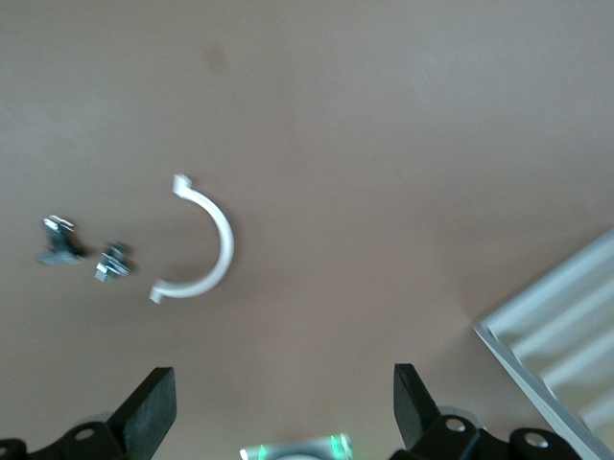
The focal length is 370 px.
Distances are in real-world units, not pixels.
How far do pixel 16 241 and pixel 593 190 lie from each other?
0.865 m

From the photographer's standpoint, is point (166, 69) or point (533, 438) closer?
point (533, 438)

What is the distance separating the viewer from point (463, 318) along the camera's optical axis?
602 mm

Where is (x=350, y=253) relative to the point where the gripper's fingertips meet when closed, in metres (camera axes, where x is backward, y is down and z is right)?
(-0.405, -0.033, 0.072)

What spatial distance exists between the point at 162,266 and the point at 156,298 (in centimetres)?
5.2

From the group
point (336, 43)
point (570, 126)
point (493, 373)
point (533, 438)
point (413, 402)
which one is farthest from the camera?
point (493, 373)

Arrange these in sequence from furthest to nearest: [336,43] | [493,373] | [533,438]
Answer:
[493,373]
[336,43]
[533,438]

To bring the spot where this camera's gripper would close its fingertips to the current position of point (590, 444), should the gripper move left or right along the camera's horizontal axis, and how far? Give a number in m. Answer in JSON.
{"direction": "right", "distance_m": 0.288}

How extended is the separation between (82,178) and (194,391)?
15.10 inches

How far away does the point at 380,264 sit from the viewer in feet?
1.885

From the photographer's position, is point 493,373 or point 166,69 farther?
point 493,373

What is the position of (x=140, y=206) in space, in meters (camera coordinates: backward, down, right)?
(-0.543, -0.041, -0.248)

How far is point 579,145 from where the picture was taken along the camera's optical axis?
532 millimetres

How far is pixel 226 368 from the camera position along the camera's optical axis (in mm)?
617

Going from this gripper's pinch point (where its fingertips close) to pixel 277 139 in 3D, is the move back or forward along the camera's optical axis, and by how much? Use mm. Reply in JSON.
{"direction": "forward", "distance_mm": 358}

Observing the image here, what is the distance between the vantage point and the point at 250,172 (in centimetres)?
53.4

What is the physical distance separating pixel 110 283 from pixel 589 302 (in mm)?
690

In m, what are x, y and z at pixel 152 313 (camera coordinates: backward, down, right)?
(-0.588, 0.127, -0.251)

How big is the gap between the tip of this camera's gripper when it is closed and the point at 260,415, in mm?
548

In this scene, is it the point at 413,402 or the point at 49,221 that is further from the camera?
the point at 49,221

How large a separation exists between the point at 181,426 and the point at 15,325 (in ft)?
1.038

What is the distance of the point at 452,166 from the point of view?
1.760 feet

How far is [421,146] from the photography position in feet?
1.733

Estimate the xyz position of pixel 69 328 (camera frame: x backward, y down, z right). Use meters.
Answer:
(-0.591, 0.151, -0.386)

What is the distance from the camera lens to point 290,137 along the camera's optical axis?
0.522m

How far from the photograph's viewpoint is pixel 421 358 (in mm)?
620

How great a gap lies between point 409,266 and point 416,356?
6.39 inches
